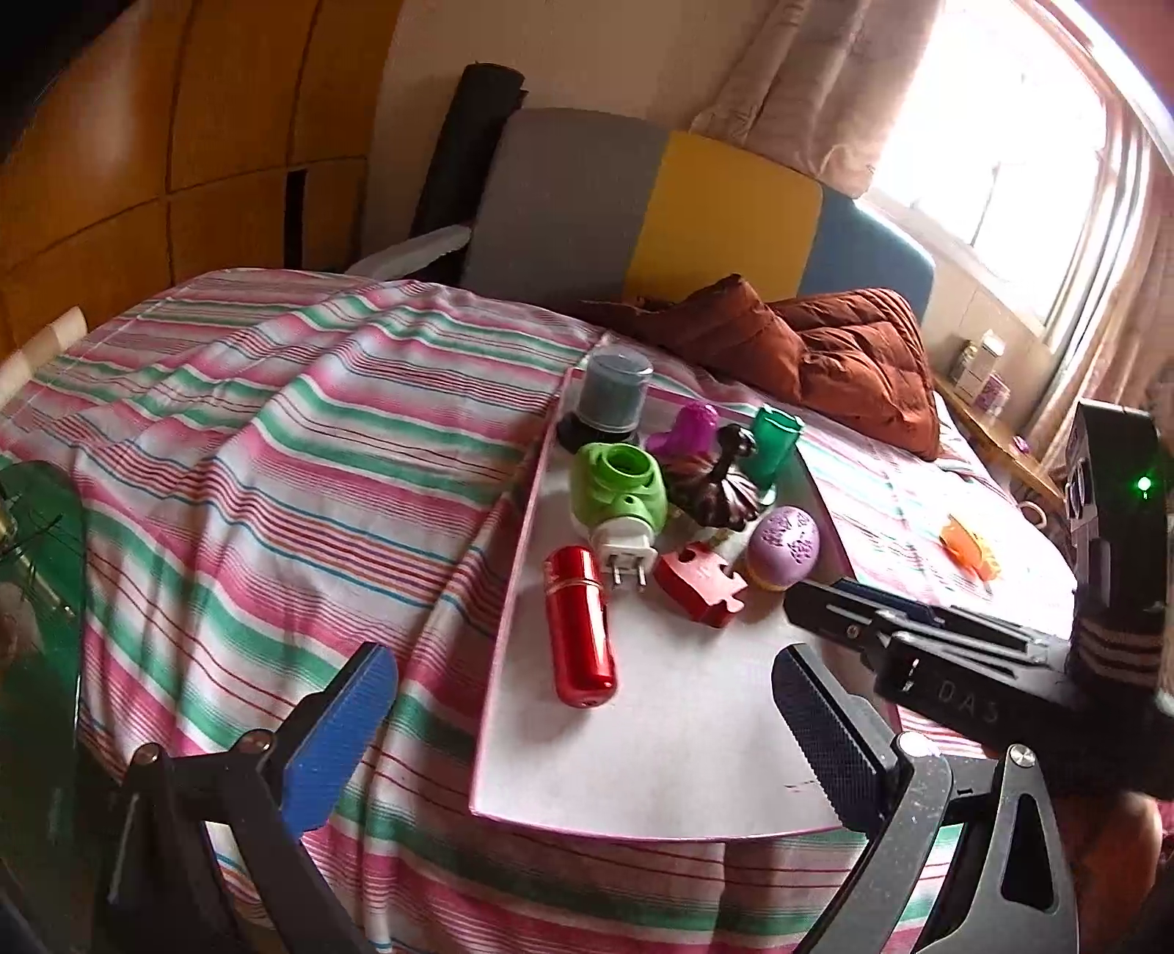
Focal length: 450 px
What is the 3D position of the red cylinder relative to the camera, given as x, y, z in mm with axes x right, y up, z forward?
(-2, -37, 185)

